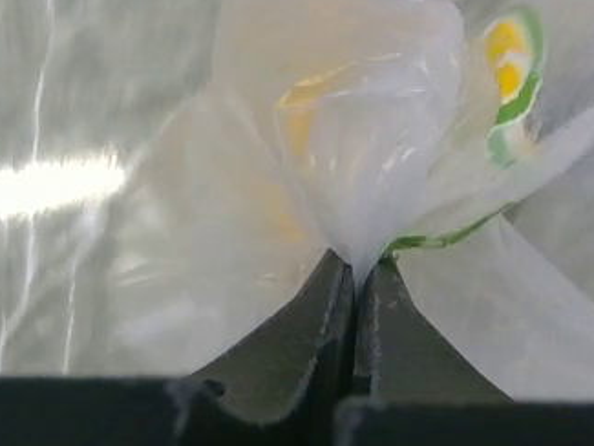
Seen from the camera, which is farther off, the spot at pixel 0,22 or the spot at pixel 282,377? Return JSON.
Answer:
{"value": "spot at pixel 0,22"}
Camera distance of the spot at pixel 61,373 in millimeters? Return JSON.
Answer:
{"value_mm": 365}
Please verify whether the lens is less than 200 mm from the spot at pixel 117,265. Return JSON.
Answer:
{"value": false}
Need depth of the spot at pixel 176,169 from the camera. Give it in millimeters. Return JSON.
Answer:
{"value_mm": 375}
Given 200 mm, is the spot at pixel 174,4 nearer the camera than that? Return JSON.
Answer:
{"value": false}
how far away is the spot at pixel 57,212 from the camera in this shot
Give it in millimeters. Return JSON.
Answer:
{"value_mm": 366}
